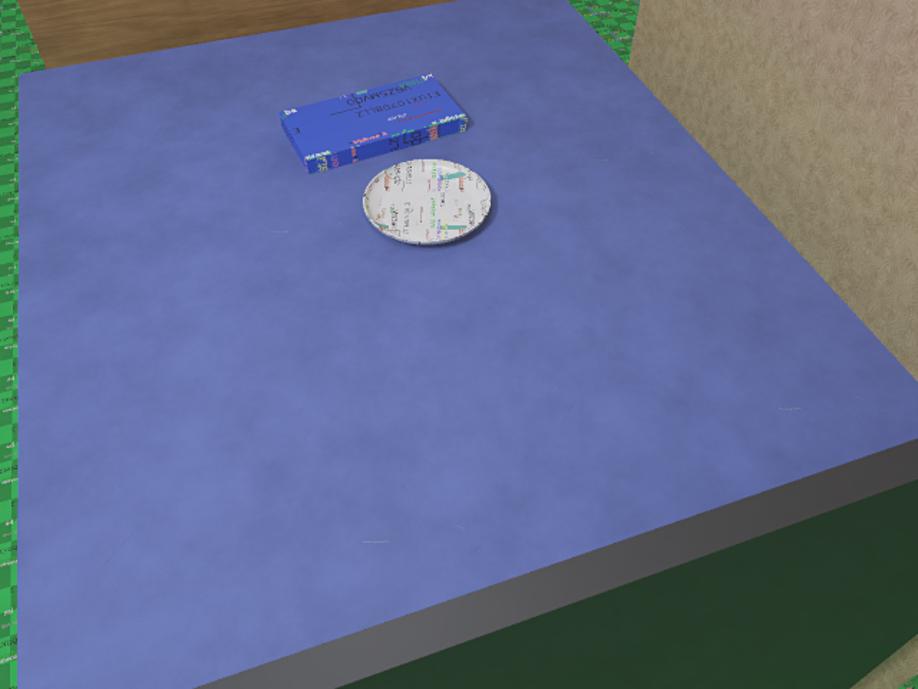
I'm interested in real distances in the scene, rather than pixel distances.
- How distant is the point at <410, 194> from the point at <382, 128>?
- around 0.103 m
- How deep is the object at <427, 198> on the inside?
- around 0.013 m
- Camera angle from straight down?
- around 40°
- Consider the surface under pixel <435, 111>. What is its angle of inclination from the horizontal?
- around 0°
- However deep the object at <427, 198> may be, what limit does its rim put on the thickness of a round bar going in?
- around 0.130 m
